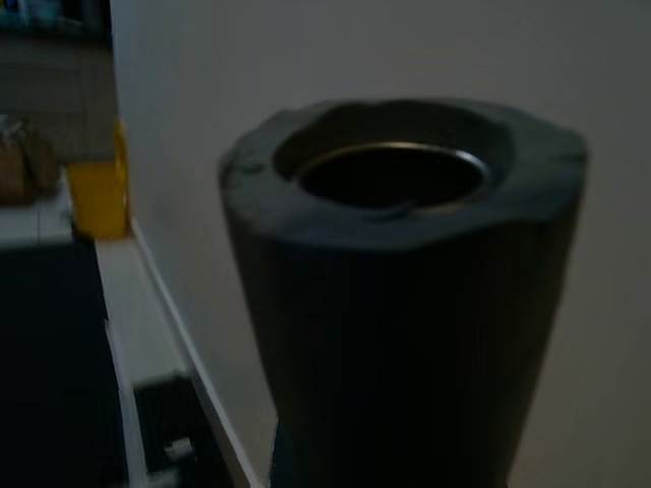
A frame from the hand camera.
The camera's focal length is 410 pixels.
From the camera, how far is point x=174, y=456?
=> 84.0 cm.
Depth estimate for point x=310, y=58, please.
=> 42.6 cm.
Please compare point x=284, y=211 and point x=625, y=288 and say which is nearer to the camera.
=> Point x=284, y=211.
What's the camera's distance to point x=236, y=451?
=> 77.6 cm.
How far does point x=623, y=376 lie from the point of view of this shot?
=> 22.1 cm.
